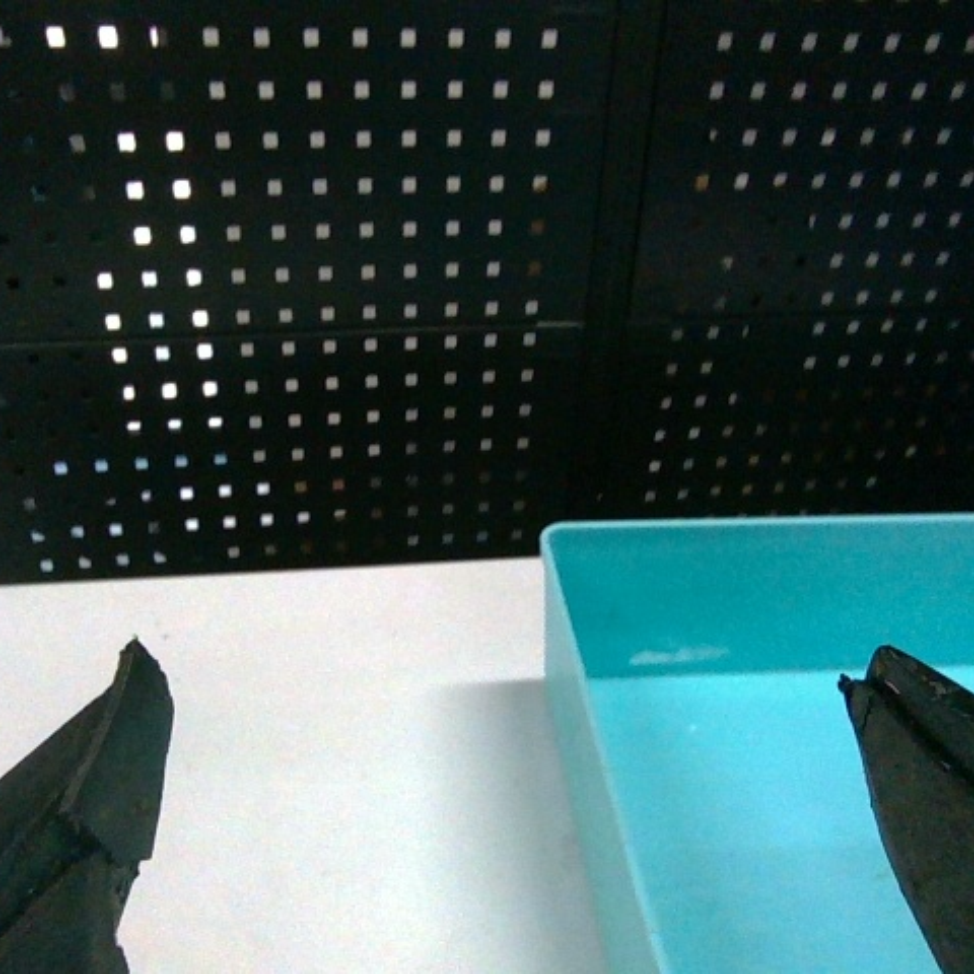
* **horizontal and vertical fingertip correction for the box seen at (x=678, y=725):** 114 mm to the right, 243 mm down.
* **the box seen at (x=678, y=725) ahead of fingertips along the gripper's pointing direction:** 232 mm.
